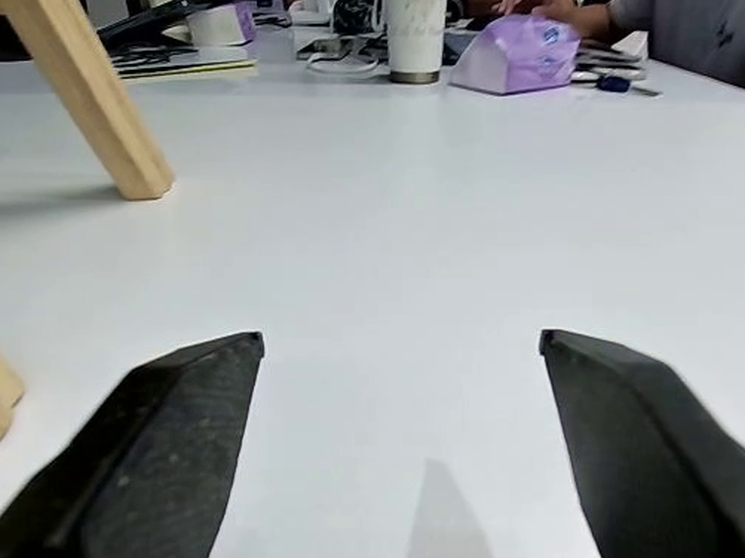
the purple pouch actual length: 12.5 cm
object width the purple pouch: 7.8 cm
distance camera to the purple pouch: 47.6 cm
depth of the white tumbler: 48.8 cm
